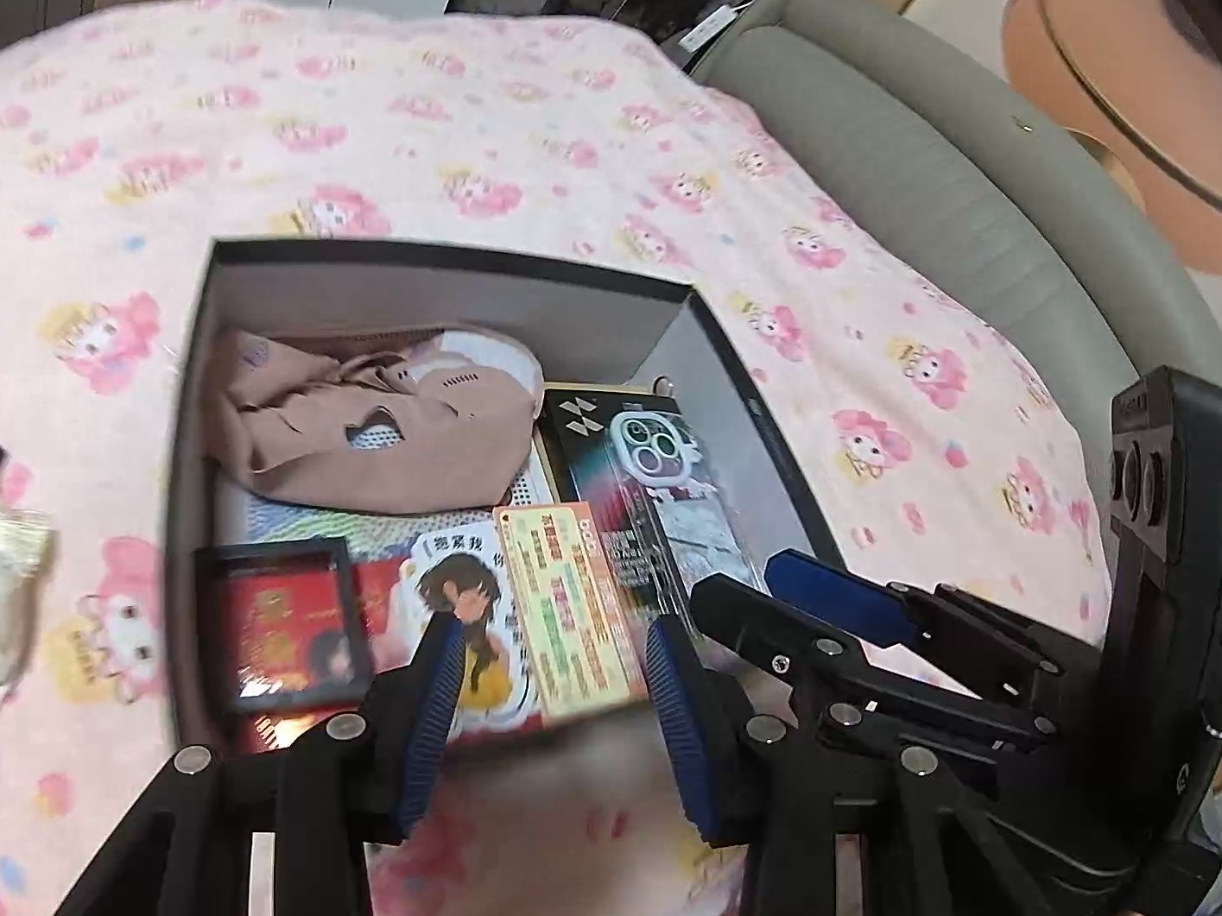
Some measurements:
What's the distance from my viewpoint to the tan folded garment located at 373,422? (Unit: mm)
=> roughly 253 mm
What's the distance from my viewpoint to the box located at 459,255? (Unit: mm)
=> roughly 256 mm
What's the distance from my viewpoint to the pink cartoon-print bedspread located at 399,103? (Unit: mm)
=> roughly 508 mm
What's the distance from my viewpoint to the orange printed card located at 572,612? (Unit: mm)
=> roughly 250 mm
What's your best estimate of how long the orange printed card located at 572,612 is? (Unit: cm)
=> roughly 10.4 cm
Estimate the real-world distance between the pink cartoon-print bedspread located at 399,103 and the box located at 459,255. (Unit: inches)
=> roughly 18.1 in
